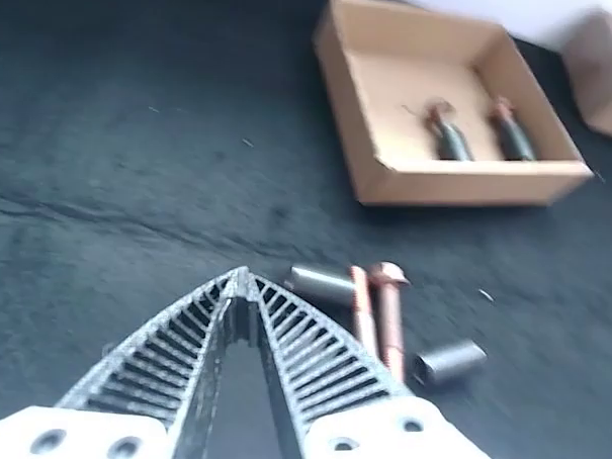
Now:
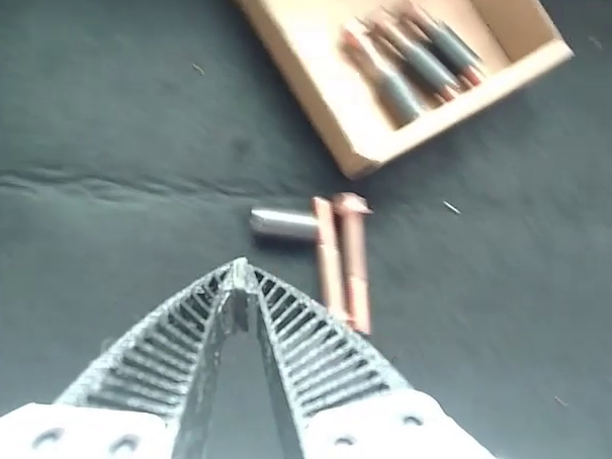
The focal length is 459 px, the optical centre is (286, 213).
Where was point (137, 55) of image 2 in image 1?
[188, 125]
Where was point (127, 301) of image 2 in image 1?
hidden
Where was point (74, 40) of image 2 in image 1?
[132, 107]
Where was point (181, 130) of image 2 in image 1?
[222, 191]
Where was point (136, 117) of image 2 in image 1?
[180, 174]
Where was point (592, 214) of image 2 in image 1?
out of view
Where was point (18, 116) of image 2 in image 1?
[67, 158]
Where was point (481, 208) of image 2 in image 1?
[516, 301]
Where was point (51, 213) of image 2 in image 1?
[79, 248]
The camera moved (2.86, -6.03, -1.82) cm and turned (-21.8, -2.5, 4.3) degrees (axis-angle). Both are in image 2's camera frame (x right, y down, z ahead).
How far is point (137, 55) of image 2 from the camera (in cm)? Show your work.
Same point in image 1: (188, 125)
Lens distortion: small
Corrected for the turn = (188, 125) rotated by (21.8, 2.5, -4.3) degrees = (180, -70)
Shift in y = -70 - 55 = -125 px
Pixels from centre = -70 - 213 = -283 px
Depth = (focal length * move down - pixels from centre * move ahead) / shift = (459 * (-6.03) - (-283) * (-1.82)) / (-125) = (-2767.77 - 515.06) / (-125) = -3282.83 / (-125) = 26.3 cm
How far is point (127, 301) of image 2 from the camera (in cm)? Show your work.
Same point in image 1: hidden, so can't triangulate
Depth by eye ~ 23.3 cm
